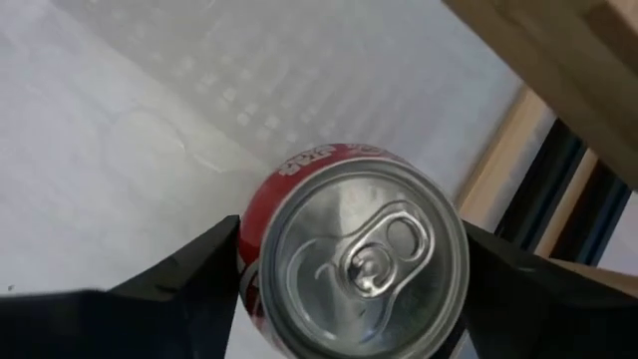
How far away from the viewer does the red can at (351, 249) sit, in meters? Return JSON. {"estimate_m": 0.082}
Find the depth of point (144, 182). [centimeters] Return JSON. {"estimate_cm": 17.2}
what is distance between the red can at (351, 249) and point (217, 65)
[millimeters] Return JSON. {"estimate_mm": 145}
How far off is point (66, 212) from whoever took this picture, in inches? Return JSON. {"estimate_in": 6.4}
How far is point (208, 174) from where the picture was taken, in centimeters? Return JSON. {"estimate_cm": 18.0}
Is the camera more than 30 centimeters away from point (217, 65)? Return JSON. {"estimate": false}
